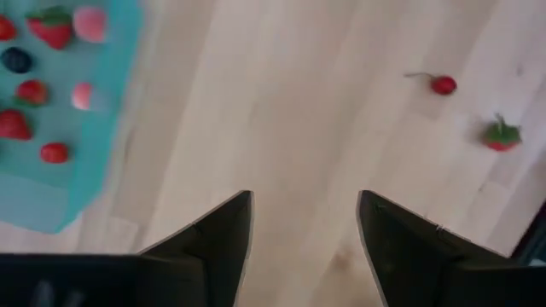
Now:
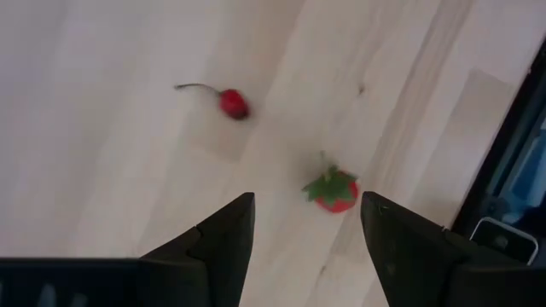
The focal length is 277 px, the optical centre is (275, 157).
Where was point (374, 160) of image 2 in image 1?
[523, 118]
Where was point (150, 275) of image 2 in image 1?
on the gripper
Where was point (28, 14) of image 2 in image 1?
[326, 33]
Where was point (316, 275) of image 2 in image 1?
[475, 194]
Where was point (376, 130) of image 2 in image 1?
[528, 98]
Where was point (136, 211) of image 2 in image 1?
[373, 154]
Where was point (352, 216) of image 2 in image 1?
on the gripper
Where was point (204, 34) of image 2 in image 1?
[427, 40]
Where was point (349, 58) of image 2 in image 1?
[517, 50]
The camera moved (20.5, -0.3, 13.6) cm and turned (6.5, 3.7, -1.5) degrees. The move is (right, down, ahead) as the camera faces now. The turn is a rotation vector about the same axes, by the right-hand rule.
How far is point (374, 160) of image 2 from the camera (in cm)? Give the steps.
Match in image 1: (523, 118)
Lens distortion: small
With the camera's turn undone = (523, 118) rotated by (-6.5, -3.7, 1.5) degrees = (491, 157)
Disparity in x = 491 - 374 = 117 px
Pixels from centre = 491 - 275 = 216 px
Depth = (focal length * move right - pixels from centre * move ahead) / disparity = (277 * 20.5 - 216 * 13.6) / 117 = (5678.5 - 2937.6) / 117 = 2740.9 / 117 = 23.4 cm
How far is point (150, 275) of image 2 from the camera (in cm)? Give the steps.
Match in image 1: it moves with the camera, so can't triangulate
Depth by eye: about 3.6 cm
